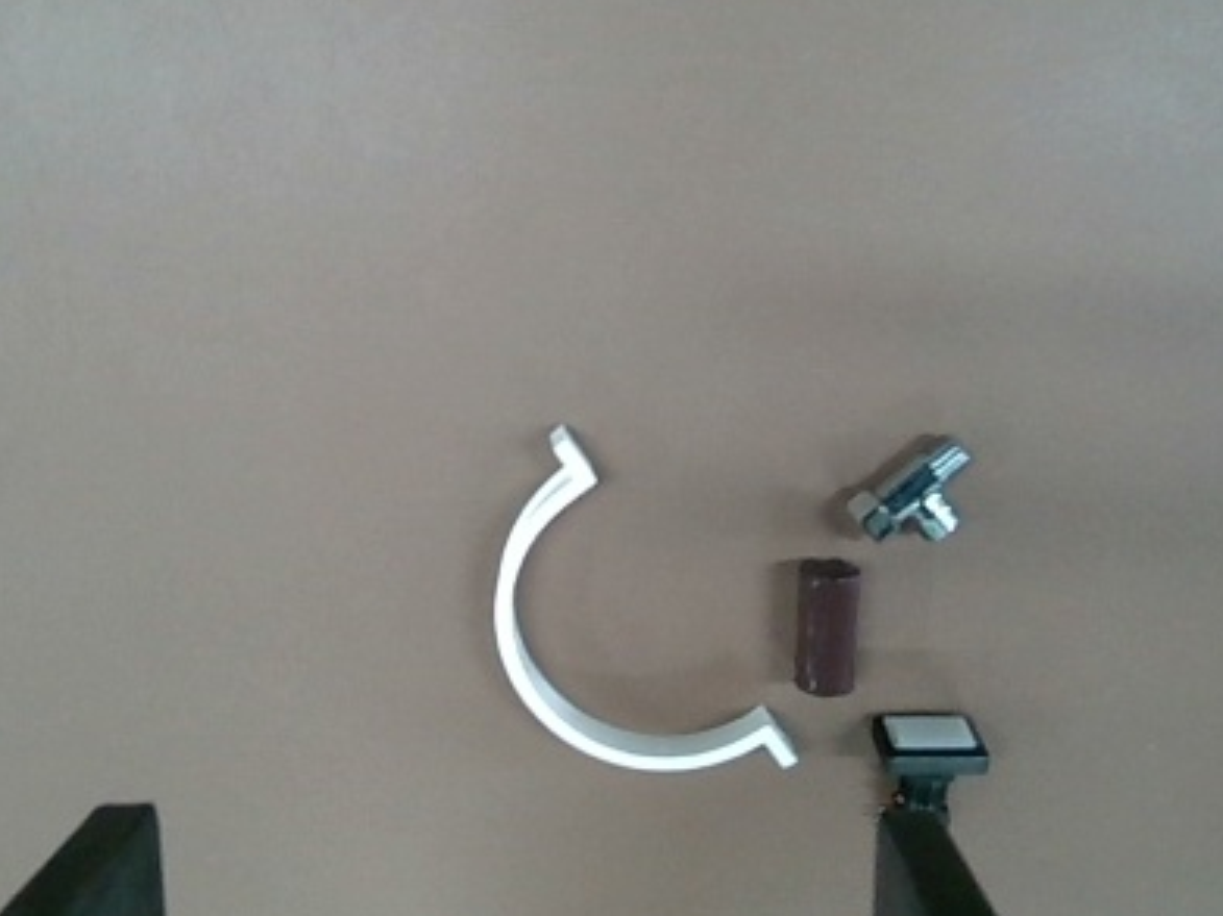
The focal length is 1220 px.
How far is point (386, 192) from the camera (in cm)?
55.0
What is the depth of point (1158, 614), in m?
0.60
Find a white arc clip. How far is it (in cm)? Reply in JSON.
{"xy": [552, 704], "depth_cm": 58.8}
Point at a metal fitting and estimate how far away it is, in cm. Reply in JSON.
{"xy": [918, 489], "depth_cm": 56.5}
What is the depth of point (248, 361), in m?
0.57
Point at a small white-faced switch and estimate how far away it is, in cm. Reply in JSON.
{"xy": [930, 745], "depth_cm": 58.6}
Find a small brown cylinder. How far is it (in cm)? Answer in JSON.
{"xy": [830, 623], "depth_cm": 57.0}
